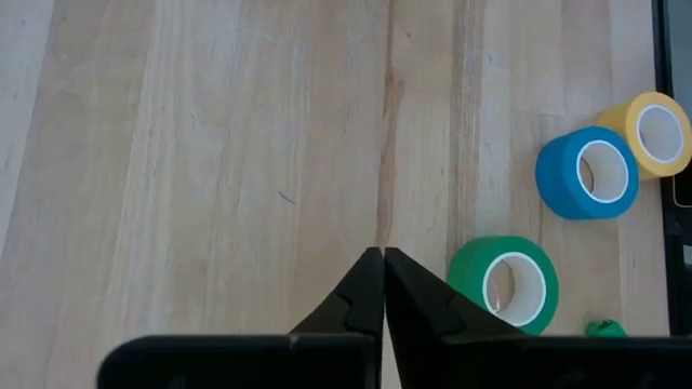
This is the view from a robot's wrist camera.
Would tapping the green tape roll at pixel (527, 312) from the left move it closer to the middle of the image?
A. yes B. no
B.

Pushing it away from the image centre, which direction does the blue tape roll at pixel (591, 144) go: left or right?
A. left B. right
B.

Viewing this photo on a small screen that starts at the top and scrolls down, which of the green tape roll at pixel (527, 312) or the blue tape roll at pixel (591, 144) comes into view first?
A. the green tape roll B. the blue tape roll
B.

If this image were rotated 180 degrees, which side of the gripper would the green tape roll at pixel (527, 312) be on, right or left?
A. left B. right
A.

